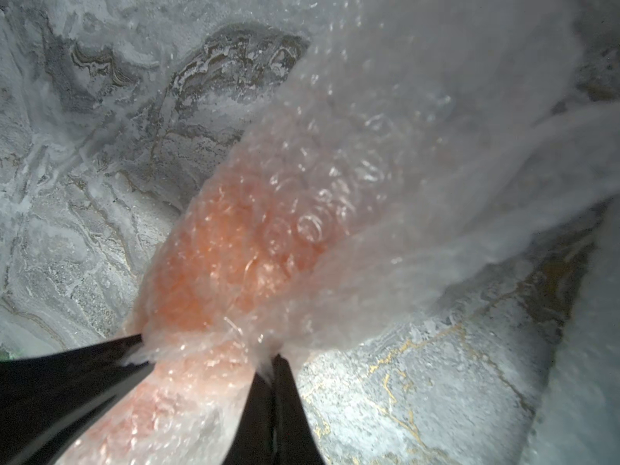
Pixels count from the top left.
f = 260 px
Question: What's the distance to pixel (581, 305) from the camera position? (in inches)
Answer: About 5.5 in

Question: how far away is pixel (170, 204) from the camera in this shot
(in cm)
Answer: About 18.4 cm

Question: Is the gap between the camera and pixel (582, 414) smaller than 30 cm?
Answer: Yes

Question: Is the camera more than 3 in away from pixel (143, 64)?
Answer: Yes

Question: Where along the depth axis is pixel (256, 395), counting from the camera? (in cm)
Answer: About 7.4 cm

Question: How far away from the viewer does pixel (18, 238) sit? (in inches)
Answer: About 8.5 in

